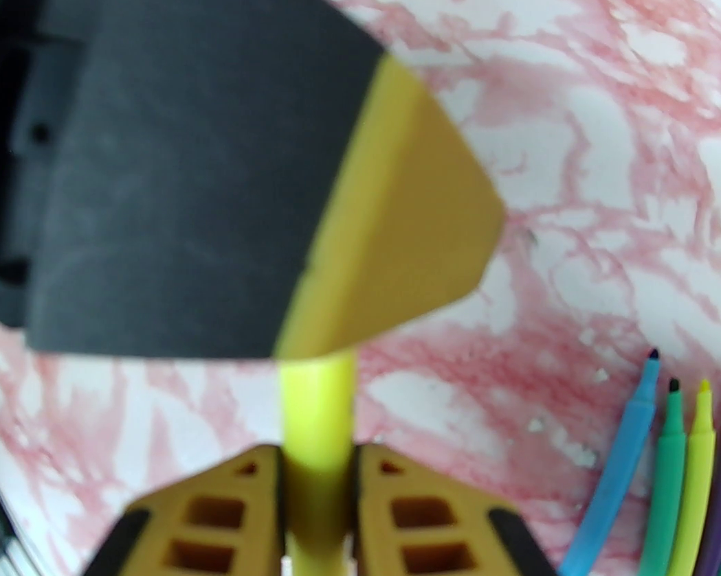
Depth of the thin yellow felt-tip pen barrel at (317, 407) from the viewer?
Estimated at 3.2 in.
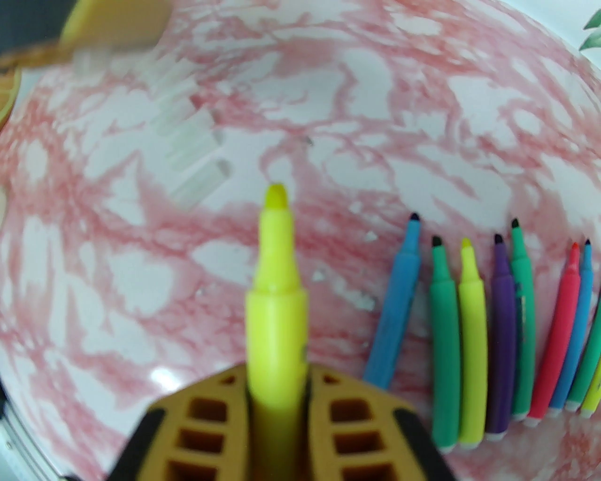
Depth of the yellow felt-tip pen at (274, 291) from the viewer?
Estimated at 2.7 in.
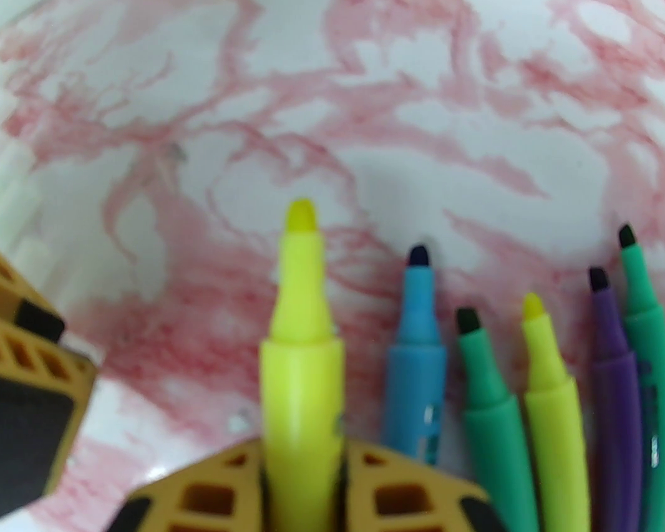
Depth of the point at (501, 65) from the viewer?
Estimated at 4.7 in.
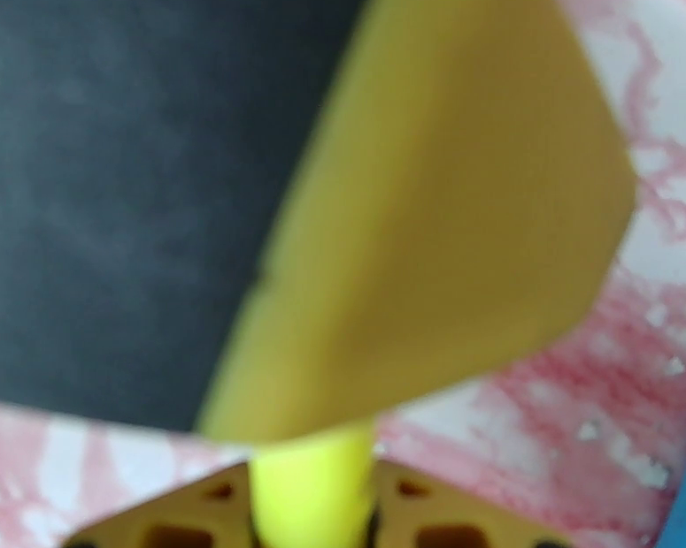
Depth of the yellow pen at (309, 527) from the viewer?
Estimated at 2.7 in.
